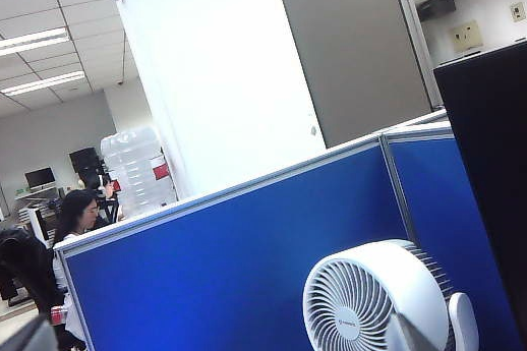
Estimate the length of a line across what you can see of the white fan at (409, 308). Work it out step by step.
Real size ~ 24.2 cm
Edge pixels: (304, 319), (470, 303)
Apparent size = sqrt((470 - 304)**2 + (319 - 303)**2) = 167 px
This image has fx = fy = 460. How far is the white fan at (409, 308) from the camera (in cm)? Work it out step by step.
Depth = focal length * real size / apparent size = 460 * 24.2 / 167 = 66.7 cm
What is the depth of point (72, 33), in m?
4.53
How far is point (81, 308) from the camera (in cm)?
69.4
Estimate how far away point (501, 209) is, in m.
0.45
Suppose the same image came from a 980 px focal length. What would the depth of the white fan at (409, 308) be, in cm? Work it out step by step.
Depth = focal length * real size / apparent size = 980 * 24.2 / 167 = 142.0 cm
